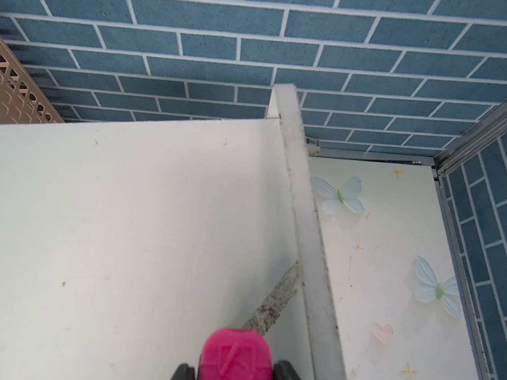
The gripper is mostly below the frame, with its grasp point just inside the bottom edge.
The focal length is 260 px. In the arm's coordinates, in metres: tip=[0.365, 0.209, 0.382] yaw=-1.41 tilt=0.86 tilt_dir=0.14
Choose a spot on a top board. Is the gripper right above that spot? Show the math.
Top board: at (55, 246)
Where the gripper would land: (227, 371)
Offset right in the image ≈ -0.091 m
Offset up in the image ≈ 0.052 m
Image right, in the arm's axes = (cos(yaw), sin(yaw)) = (cos(-1.41), sin(-1.41)) = (0.160, -0.987)
Image up, in the arm's axes = (-sin(yaw), cos(yaw)) = (0.987, 0.160)
Move = offset right · image right + offset up · image up = -0.091 · (0.160, -0.987) + 0.052 · (0.987, 0.160) = (0.037, 0.098) m
Target = tip + move = (0.365, 0.209) + (0.037, 0.098) = (0.402, 0.307) m
Length of the move = √(0.037² + 0.098²) = 0.105 m
Lined up (within 0.02 m)? 0.105 ≥ 0.02, so no
